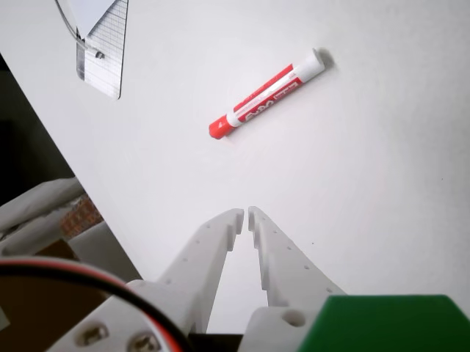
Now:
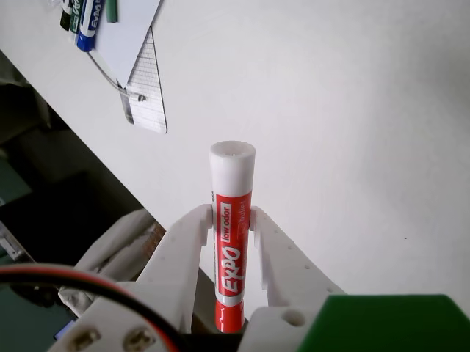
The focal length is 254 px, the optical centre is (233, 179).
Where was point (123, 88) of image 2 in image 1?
[82, 39]
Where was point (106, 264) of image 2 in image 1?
[13, 231]
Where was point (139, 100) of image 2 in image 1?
[97, 57]
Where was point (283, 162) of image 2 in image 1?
[229, 156]
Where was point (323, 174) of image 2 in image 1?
[262, 176]
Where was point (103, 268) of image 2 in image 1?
[8, 236]
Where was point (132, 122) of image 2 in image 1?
[82, 78]
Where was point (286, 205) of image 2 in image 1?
[222, 198]
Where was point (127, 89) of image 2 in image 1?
[86, 42]
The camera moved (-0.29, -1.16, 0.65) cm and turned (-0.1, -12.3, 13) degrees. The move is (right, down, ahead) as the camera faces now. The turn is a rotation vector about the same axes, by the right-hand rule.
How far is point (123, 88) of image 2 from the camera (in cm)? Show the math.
Same point in image 1: (82, 39)
Lens distortion: small
Corrected for the turn = (82, 39) rotated by (0.1, 12.3, -13) degrees = (124, 81)
Parallax in y = 81 - 88 = -7 px, too small to triangulate
Depth by eye: about 31.1 cm
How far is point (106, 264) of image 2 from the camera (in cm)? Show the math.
Same point in image 1: (13, 231)
Lens distortion: small
Corrected for the turn = (13, 231) rotated by (0.1, 12.3, -13) degrees = (108, 260)
Parallax in y = 260 - 264 = -4 px, too small to triangulate
Depth by eye: about 83.2 cm
